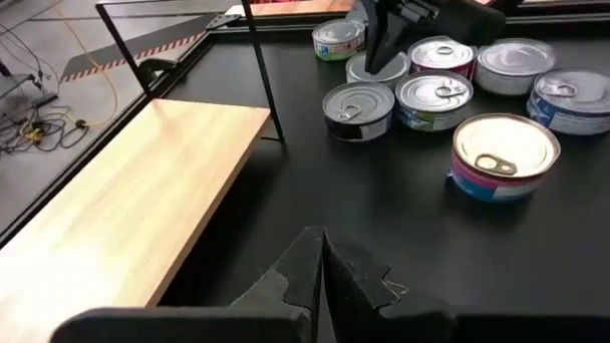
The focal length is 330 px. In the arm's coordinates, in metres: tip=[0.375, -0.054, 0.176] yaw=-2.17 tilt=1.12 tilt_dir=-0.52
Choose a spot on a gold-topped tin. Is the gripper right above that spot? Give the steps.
Gold-topped tin: pixel (506, 150)
Going straight down, the gripper lands: below the picture
Gap right in the picture ≈ 0.168 m
Gap up in the picture ≈ 0.164 m
Picture right, in the arm's axes = (cos(yaw), sin(yaw)) = (cos(-2.17), sin(-2.17)) = (-0.564, -0.826)
Picture up, in the arm's axes = (-sin(yaw), cos(yaw)) = (0.826, -0.564)
Move = gap right · picture right + gap up · picture up = 0.168 · (-0.564, -0.826) + 0.164 · (0.826, -0.564) = (0.041, -0.231) m
Target = tip + move = (0.375, -0.054) + (0.041, -0.231) = (0.416, -0.285) m
Length of the move = √(0.041² + (-0.231)²) = 0.235 m
Lined up (within 0.02 m)? 0.235 ≥ 0.02, so no
